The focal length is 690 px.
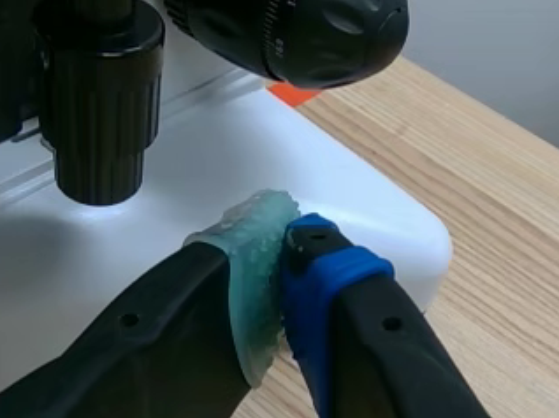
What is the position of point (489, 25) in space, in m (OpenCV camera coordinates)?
(0.369, -0.323, 1.185)

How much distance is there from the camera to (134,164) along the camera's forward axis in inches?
6.75

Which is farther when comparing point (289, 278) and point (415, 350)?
point (289, 278)

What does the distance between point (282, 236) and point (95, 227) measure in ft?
0.318

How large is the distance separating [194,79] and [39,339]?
9.8 centimetres

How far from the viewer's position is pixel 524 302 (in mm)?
292

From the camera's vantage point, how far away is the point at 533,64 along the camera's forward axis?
3.939 ft

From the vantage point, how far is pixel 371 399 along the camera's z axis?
0.084 m

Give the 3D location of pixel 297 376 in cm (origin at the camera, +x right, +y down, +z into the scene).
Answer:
(0.7, 6.1, 24.8)

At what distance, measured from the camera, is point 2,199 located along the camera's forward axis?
0.639ft

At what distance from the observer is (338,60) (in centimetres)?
18.3

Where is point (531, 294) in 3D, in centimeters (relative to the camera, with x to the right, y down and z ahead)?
(11.3, 3.8, 29.7)

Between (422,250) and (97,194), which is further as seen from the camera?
(422,250)

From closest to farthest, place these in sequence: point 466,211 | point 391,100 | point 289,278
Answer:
1. point 289,278
2. point 466,211
3. point 391,100

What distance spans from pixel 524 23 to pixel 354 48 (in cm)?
109.6

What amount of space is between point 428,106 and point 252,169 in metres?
0.186

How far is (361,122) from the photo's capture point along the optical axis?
371 mm

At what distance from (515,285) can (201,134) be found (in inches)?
6.20

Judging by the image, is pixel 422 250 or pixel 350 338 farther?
pixel 422 250

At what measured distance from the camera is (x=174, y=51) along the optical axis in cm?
22.2

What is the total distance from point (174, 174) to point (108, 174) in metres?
0.059

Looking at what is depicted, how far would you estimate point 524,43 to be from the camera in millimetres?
1182

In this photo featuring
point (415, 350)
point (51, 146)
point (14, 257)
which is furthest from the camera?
point (14, 257)
